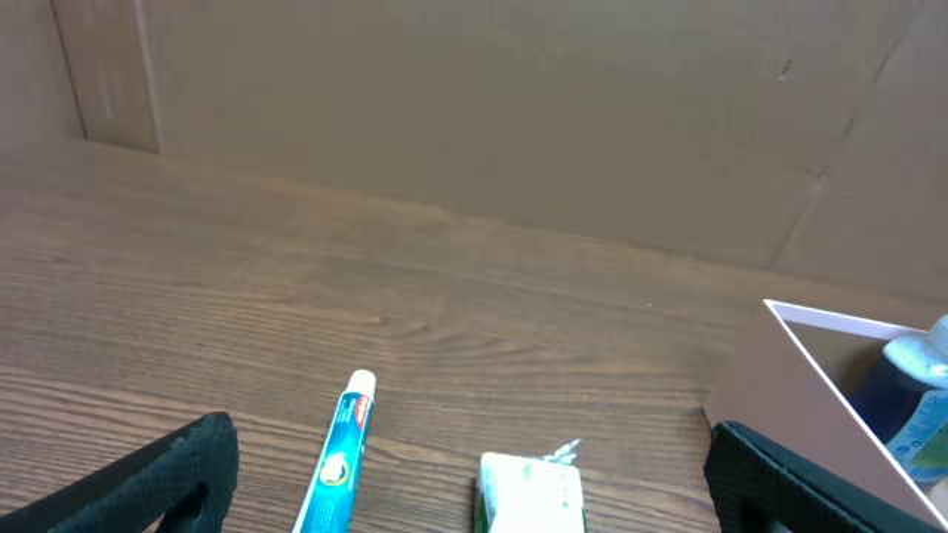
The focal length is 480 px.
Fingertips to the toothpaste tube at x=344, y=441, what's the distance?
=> That's about 198 mm.
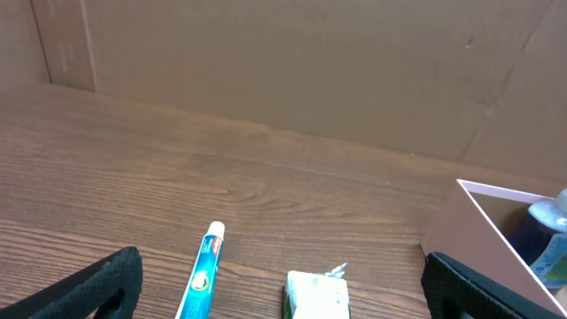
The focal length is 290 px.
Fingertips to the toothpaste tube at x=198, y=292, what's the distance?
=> That's about 184 mm.
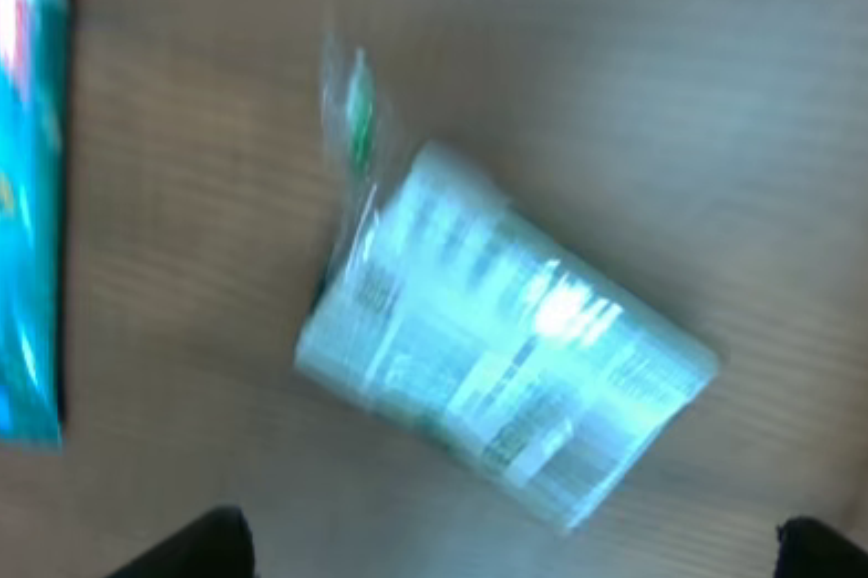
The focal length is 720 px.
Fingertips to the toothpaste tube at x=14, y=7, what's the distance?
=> That's about 171 mm.
